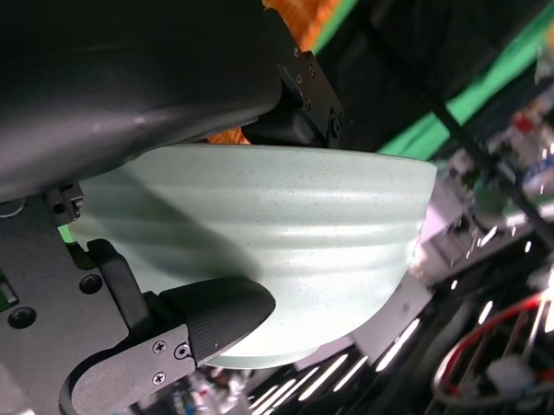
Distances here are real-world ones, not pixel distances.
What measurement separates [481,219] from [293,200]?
141.0cm

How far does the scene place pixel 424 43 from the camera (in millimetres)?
689

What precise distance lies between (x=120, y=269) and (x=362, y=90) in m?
0.816

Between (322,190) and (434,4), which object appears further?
(434,4)

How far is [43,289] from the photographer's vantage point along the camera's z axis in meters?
0.062

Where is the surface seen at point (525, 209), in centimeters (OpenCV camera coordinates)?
(45.5, 0.3, 63.8)

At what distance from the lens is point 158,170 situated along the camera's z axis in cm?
9.0

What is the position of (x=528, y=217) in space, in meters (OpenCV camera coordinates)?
(0.458, 0.018, 0.635)

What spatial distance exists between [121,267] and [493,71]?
76.6cm

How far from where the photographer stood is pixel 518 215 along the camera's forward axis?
3.943 feet

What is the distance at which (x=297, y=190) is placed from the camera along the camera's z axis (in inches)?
3.56

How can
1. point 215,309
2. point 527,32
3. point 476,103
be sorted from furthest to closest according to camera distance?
point 476,103 → point 527,32 → point 215,309

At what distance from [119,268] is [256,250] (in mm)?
38

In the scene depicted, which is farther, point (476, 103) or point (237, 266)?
point (476, 103)

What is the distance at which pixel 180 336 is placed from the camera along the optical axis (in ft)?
0.254

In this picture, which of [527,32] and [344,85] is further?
[344,85]

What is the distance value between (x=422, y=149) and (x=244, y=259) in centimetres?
91.8

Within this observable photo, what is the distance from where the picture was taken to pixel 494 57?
2.032 feet

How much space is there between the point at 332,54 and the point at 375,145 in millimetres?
229

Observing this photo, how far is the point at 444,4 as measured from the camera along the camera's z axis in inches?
25.36

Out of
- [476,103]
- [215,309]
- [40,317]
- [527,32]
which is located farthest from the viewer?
[476,103]

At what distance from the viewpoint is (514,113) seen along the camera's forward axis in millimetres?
977

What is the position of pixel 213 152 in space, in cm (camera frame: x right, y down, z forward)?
(-1.5, -1.3, 8.7)
